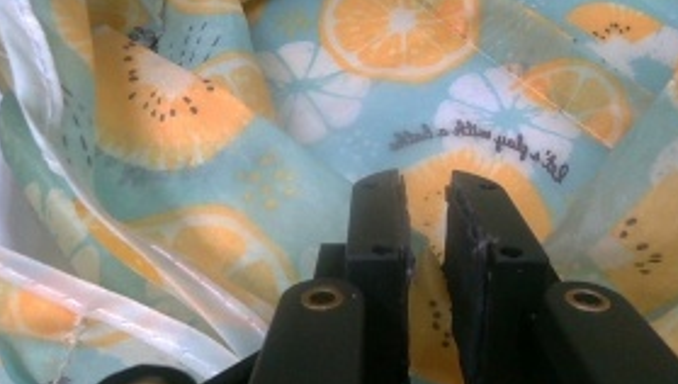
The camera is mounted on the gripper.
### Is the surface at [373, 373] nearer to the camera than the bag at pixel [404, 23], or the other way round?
The surface at [373, 373]

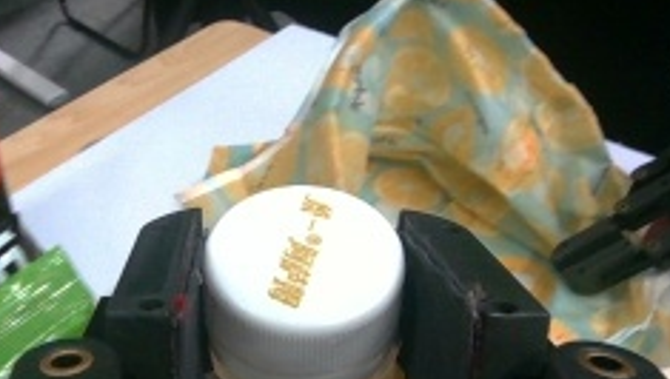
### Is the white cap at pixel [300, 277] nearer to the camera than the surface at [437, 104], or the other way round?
The white cap at pixel [300, 277]

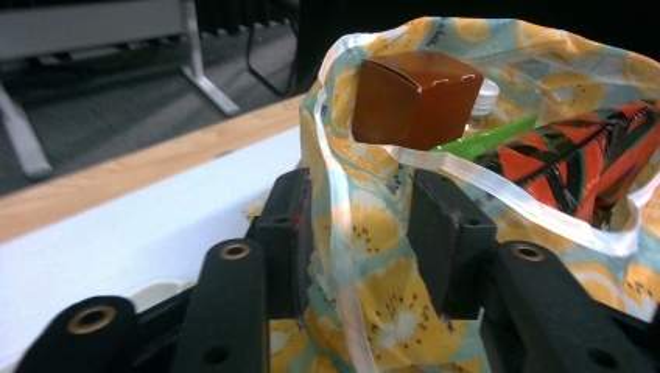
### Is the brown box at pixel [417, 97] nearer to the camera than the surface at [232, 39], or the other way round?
The brown box at pixel [417, 97]

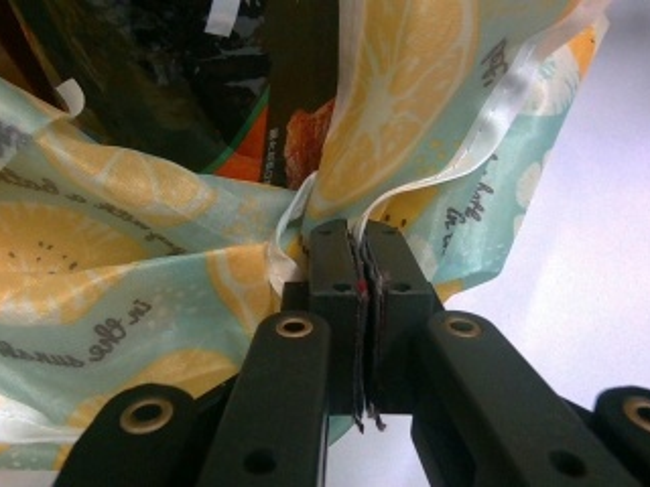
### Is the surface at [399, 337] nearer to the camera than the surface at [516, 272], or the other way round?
The surface at [399, 337]

